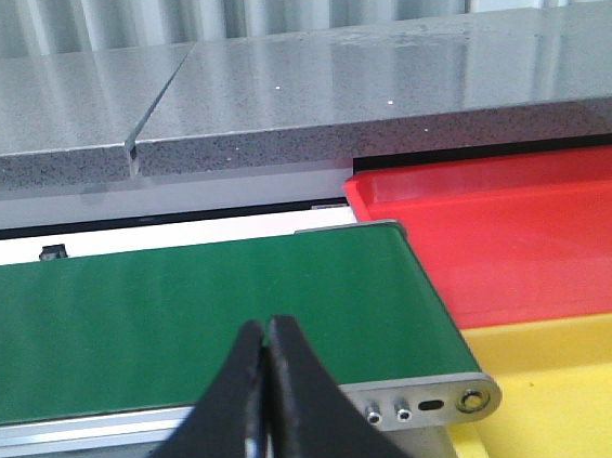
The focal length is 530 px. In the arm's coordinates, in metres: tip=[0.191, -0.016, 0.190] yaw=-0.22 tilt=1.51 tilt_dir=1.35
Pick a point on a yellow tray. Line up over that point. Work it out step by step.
Yellow tray: pixel (548, 435)
Going straight down, the gripper lands: below the image
Gap right in the image ≈ 0.141 m
Gap up in the image ≈ 0.127 m
Image right, in the arm's axes = (cos(yaw), sin(yaw)) = (cos(-0.22), sin(-0.22)) = (0.976, -0.218)
Image up, in the arm's axes = (-sin(yaw), cos(yaw)) = (0.218, 0.976)
Move = gap right * image right + gap up * image up = 0.141 * (0.976, -0.218) + 0.127 * (0.218, 0.976) = (0.165, 0.093) m
New position = tip + move = (0.191, -0.016) + (0.165, 0.093) = (0.356, 0.077) m
Distance to move = sqrt(0.165^2 + 0.093^2) = 0.189 m
Already lined up (within 0.02 m)? 0.189 >= 0.02, so no
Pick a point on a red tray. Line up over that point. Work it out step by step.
Red tray: pixel (509, 233)
Going straight down, the gripper lands: below the image
Gap right in the image ≈ 0.207 m
Gap up in the image ≈ 0.343 m
Image right, in the arm's axes = (cos(yaw), sin(yaw)) = (cos(-0.22), sin(-0.22)) = (0.976, -0.218)
Image up, in the arm's axes = (-sin(yaw), cos(yaw)) = (0.218, 0.976)
Move = gap right * image right + gap up * image up = 0.207 * (0.976, -0.218) + 0.343 * (0.218, 0.976) = (0.277, 0.290) m
New position = tip + move = (0.191, -0.016) + (0.277, 0.290) = (0.468, 0.274) m
Distance to move = sqrt(0.277^2 + 0.290^2) = 0.401 m
Already lined up (within 0.02 m)? 0.401 >= 0.02, so no
